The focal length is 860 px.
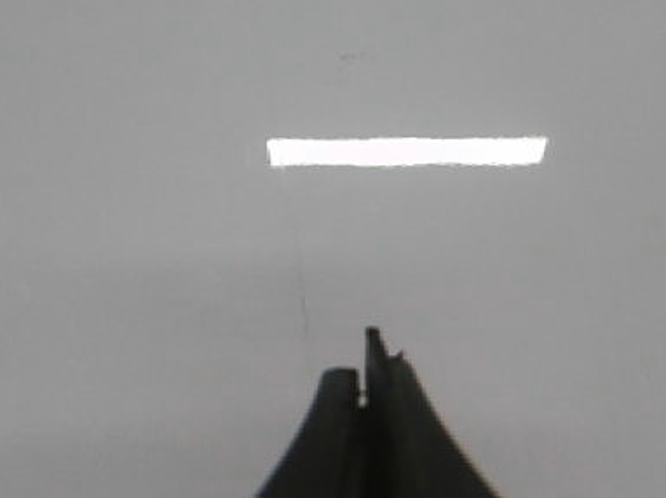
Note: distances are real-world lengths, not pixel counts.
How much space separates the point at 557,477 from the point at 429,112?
135 mm

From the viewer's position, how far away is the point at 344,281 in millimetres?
305

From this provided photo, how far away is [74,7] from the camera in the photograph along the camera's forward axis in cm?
31.6

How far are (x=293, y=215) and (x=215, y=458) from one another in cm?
8.9

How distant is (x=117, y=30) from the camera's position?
1.032ft

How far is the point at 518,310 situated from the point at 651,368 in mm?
50

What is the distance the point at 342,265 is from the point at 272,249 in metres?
0.026

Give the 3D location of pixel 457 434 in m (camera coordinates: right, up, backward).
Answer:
(0.043, -0.064, -0.300)

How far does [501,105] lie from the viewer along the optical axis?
308 millimetres

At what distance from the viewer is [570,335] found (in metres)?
0.302

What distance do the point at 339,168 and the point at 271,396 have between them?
84 mm

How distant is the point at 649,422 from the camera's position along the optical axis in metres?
0.300

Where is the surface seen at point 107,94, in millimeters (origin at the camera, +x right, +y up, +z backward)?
(-82, 56, -314)

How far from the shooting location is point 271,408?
305 mm

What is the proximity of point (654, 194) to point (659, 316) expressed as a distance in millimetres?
43

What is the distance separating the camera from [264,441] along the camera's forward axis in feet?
1.000

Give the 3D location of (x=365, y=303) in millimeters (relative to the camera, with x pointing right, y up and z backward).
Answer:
(11, -19, -304)

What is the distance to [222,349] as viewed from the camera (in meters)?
0.306
